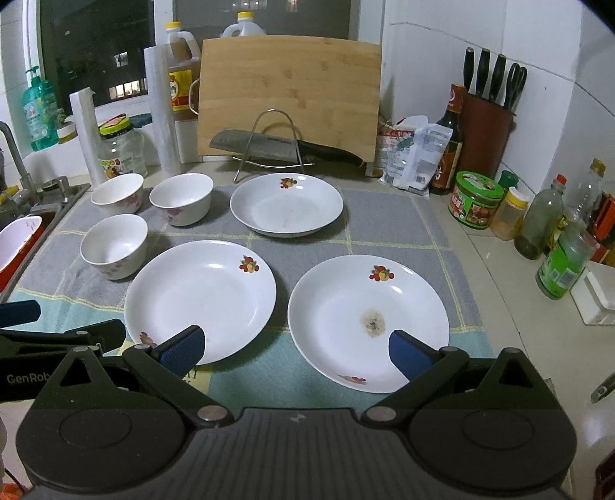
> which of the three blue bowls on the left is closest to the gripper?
The bowls are white, not blue; the front one is closest.
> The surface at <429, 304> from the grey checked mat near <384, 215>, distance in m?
0.213 m.
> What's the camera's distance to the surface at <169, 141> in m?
0.509 m.
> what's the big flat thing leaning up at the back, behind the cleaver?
a wooden cutting board
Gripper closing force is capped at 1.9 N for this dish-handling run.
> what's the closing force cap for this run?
1.9 N
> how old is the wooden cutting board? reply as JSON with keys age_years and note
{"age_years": null, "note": "can't tell from the photo"}
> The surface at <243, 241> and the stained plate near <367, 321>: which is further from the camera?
The surface at <243, 241>.
